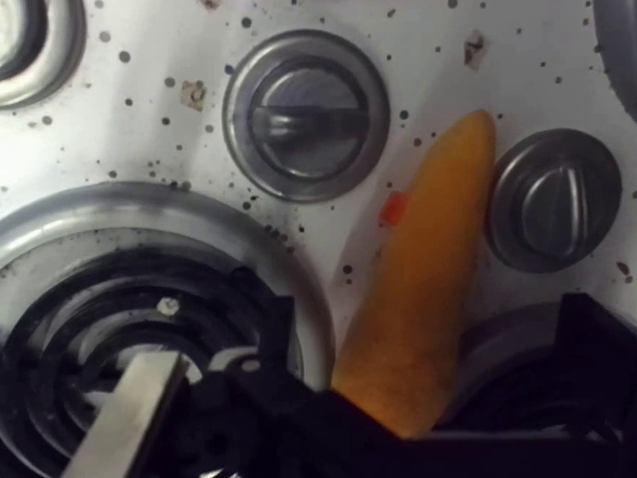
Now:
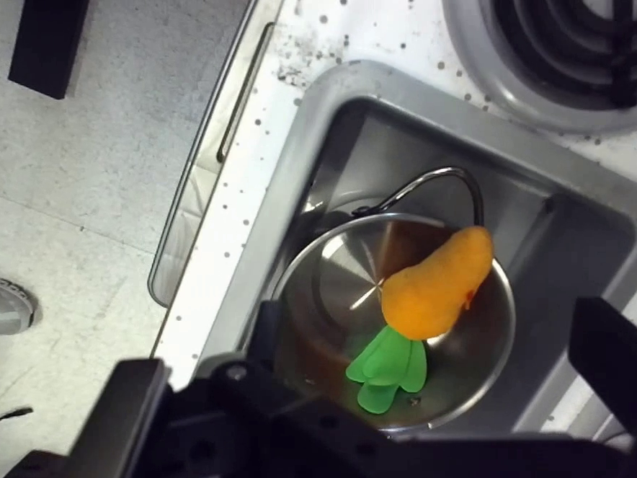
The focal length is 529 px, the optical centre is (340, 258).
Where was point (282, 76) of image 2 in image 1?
out of view
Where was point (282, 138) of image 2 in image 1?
out of view
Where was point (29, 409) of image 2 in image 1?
out of view
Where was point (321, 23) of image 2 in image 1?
out of view
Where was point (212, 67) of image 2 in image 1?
hidden
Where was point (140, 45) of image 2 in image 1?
out of view
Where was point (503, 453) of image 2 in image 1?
on the gripper
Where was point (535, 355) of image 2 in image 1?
out of view
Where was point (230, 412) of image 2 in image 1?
on the gripper
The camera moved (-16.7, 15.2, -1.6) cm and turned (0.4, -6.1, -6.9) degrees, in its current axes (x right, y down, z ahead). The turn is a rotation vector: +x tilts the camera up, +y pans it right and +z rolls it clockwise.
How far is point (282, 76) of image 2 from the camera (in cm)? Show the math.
Same point in image 1: out of view, so can't triangulate
Depth ≈ 22.3 cm
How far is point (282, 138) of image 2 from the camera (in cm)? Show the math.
Same point in image 1: out of view, so can't triangulate
Depth ≈ 23.3 cm
